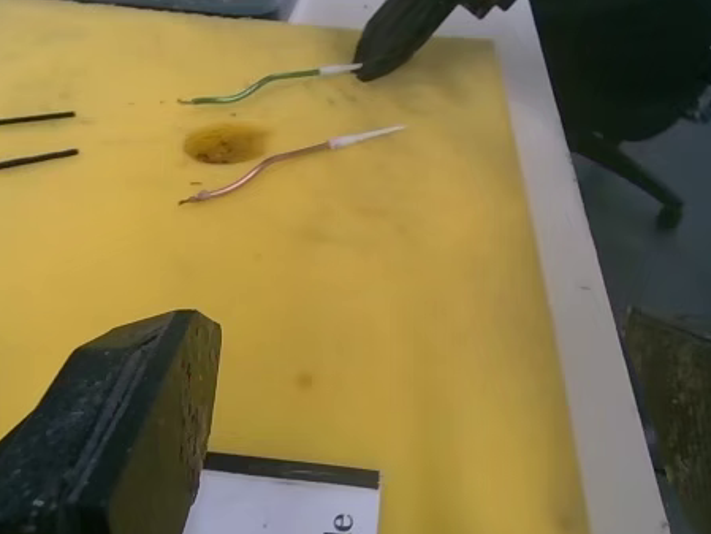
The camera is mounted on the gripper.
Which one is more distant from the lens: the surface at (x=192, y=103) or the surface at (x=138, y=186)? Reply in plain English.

The surface at (x=192, y=103) is the farther one.

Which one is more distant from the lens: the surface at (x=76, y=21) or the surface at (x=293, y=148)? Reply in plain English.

The surface at (x=76, y=21) is the farther one.

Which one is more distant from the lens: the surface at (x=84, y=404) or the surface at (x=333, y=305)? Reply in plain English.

The surface at (x=333, y=305) is the farther one.

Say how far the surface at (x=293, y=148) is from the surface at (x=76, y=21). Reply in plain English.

About 19.0 cm apart.

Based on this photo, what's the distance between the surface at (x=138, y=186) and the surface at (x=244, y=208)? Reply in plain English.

Best guess: 5.0 cm.

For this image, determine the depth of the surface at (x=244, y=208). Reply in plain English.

Approximately 27.4 cm.

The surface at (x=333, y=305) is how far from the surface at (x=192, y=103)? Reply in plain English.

15.5 cm

